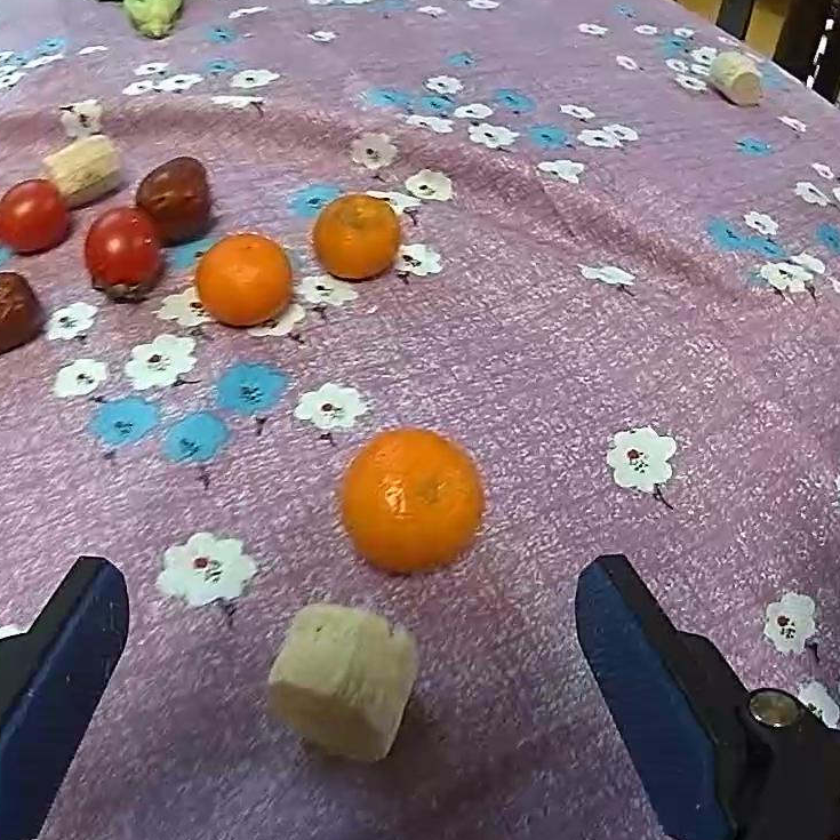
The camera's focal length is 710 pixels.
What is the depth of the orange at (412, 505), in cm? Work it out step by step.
Physical span ~ 3.6 cm
Edges: (388, 430), (433, 567)
Span in the image = sqrt((433 - 388)**2 + (567 - 430)**2) = 144 px
Distance = focal length * physical span / span in the image = 710 * 3.6 / 144 = 17.8 cm
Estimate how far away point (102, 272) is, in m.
0.239
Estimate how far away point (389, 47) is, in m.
0.421
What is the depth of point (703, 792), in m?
0.064
